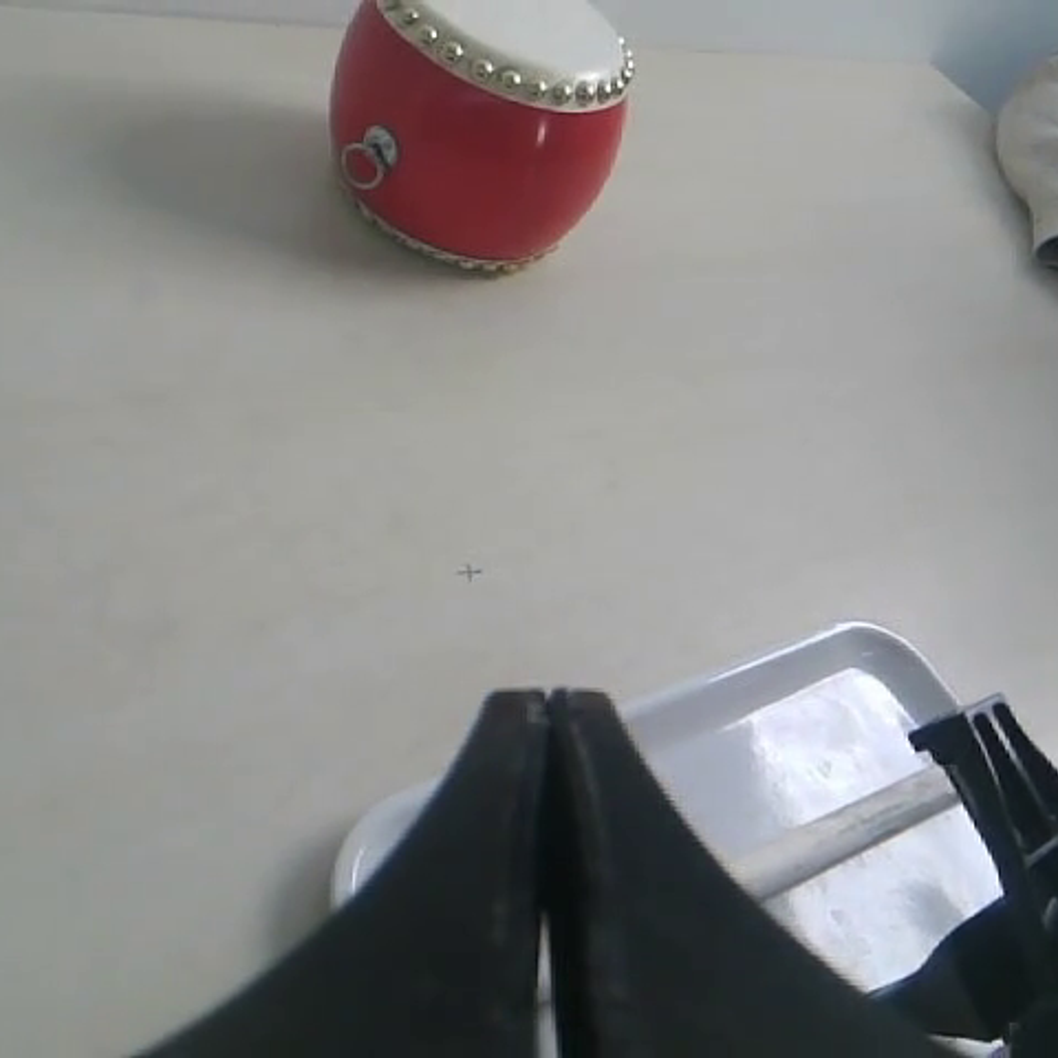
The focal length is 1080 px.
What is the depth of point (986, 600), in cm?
49.2
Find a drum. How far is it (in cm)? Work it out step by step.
Pixel: (474, 109)
Edges: (333, 136), (620, 136)
Size in pixels = 620 − 333 = 287 px
True size ≈ 12.8 cm
Distance = focal length × true size / size in pixels = 1080 × 12.8 / 287 = 48.2 cm
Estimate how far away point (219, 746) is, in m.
0.319
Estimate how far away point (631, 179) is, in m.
0.638
